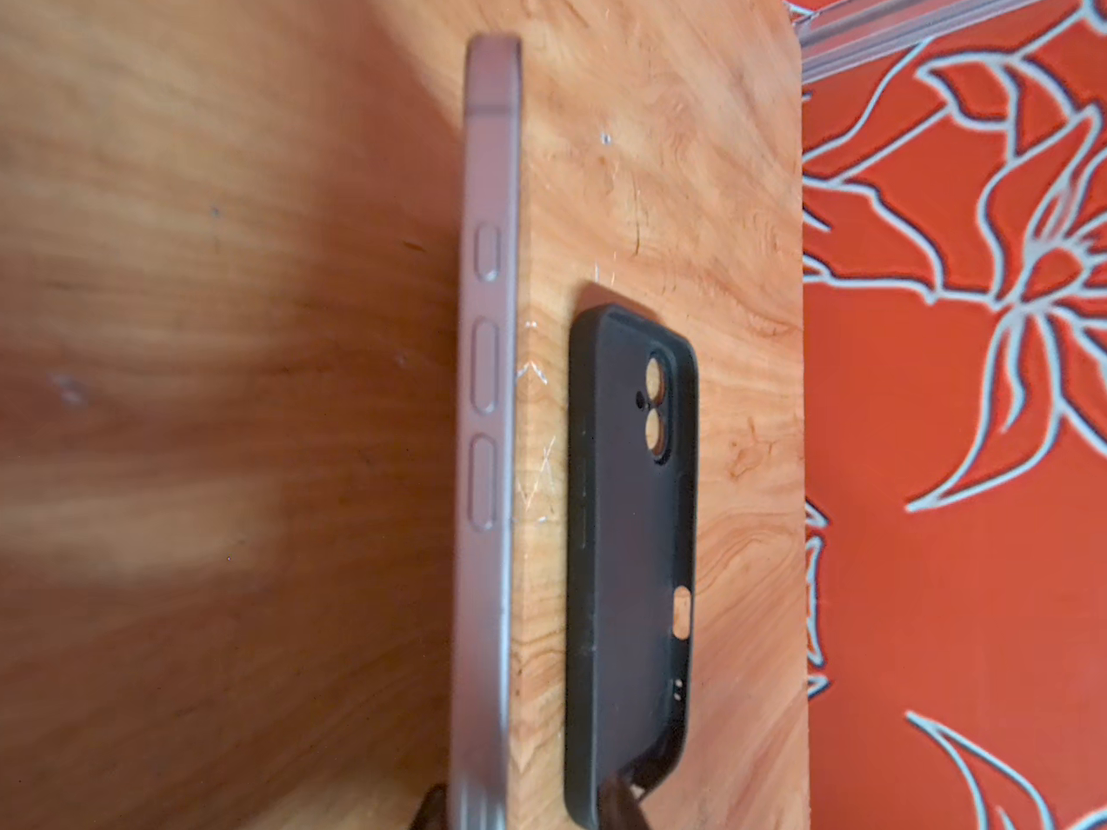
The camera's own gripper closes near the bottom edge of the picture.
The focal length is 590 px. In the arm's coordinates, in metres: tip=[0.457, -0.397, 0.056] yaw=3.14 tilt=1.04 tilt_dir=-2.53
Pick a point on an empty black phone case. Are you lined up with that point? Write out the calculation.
Empty black phone case: pixel (628, 564)
Going straight down, the gripper lands at: (367, 763)
Error right in the picture ≈ 0.105 m
Error up in the picture ≈ 0.029 m
Picture right, in the arm's axes = (cos(yaw), sin(yaw)) = (cos(3.14), sin(3.14)) = (-1.000, 0.002)
Picture up, in the arm's axes = (-sin(yaw), cos(yaw)) = (-0.002, -1.000)
Move = error right * picture right + error up * picture up = 0.105 * (-1.000, 0.002) + 0.029 * (-0.002, -1.000) = (-0.105, -0.029) m
Goal = tip + move = (0.457, -0.397) + (-0.105, -0.029) = (0.352, -0.426) m
Distance to move = sqrt((-0.105)^2 + (-0.029)^2) = 0.109 m
Lined up (within 0.02 m)? 0.109 >= 0.02, so no
